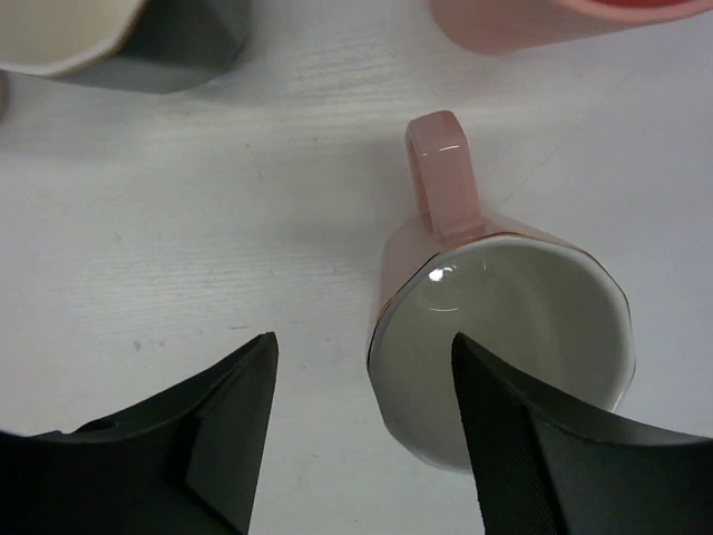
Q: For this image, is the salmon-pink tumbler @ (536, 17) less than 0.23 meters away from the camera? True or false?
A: True.
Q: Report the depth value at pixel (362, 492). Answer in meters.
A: About 0.291 meters.
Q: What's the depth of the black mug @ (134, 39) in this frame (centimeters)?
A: About 11.3 centimeters.
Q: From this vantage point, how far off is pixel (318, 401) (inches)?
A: About 10.6 inches.
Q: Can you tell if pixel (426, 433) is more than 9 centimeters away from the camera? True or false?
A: True.
